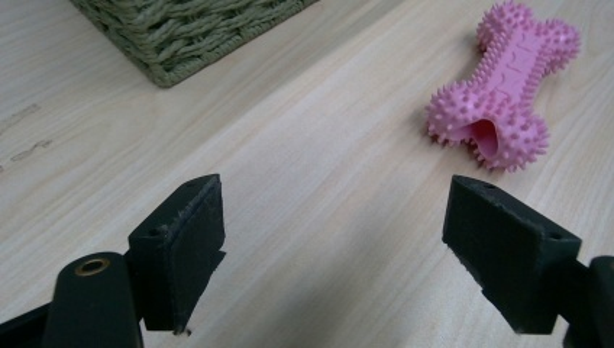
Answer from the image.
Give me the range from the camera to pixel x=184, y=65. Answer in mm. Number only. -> 178
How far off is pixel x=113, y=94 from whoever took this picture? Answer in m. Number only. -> 0.176
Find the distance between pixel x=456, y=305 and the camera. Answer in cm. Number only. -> 13.4
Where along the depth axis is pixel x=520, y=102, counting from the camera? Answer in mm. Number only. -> 154
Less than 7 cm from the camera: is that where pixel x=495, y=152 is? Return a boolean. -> False
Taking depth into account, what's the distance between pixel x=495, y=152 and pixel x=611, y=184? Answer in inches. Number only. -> 3.0
